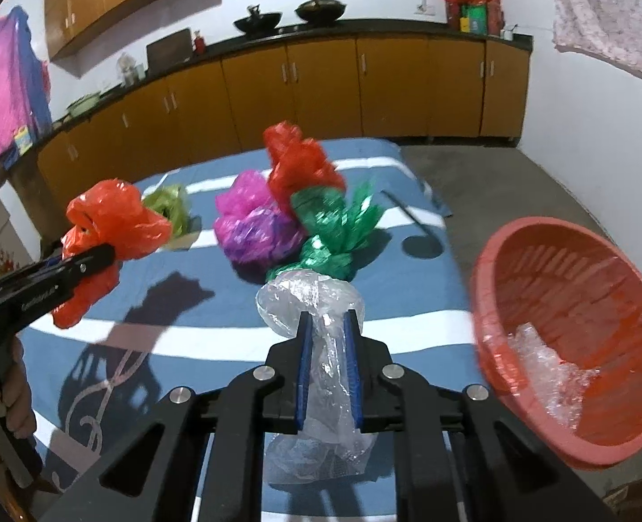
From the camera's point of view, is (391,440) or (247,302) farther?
(247,302)

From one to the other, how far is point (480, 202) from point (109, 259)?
4.301 ft

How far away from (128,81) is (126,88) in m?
0.403

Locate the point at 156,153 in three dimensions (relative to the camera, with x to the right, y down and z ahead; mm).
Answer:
(-1119, -711, 1516)

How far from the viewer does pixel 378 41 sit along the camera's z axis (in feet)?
3.604

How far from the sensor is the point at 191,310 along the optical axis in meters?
0.220

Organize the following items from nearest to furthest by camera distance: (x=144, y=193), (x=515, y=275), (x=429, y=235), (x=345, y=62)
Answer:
(x=429, y=235), (x=515, y=275), (x=144, y=193), (x=345, y=62)

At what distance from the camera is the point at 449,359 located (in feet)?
0.496

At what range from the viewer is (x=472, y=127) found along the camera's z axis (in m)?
1.425

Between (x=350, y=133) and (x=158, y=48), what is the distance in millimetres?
1665

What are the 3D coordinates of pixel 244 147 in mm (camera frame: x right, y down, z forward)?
(-477, -695, 1548)

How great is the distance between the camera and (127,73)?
1318 mm

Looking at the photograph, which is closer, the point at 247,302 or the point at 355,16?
the point at 247,302

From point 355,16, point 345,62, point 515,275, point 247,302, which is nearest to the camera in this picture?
point 247,302

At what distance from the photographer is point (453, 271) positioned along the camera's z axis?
8.23 inches

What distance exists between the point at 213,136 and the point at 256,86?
411mm

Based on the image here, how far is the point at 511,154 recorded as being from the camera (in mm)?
1414

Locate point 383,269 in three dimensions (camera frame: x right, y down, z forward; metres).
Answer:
(0.051, 0.007, 0.223)

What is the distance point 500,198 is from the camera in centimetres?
109.5

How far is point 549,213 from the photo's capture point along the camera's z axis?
3.211ft

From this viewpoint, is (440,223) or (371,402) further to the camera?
(440,223)

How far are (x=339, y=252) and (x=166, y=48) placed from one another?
7.464 ft

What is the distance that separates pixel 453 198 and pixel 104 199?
1.272 m
